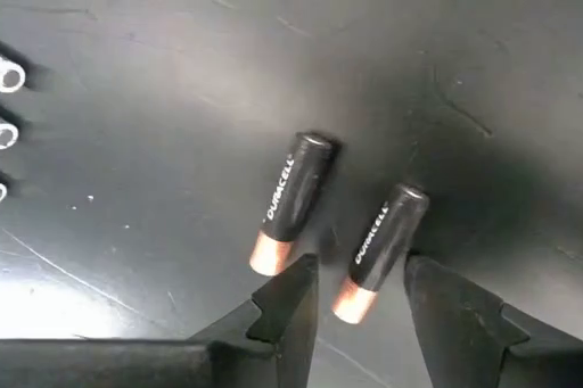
The span of the dark battery from edge to edge is 11 mm.
The dark battery is at a depth of 106 mm.
The estimated length of the dark battery is 46 mm.
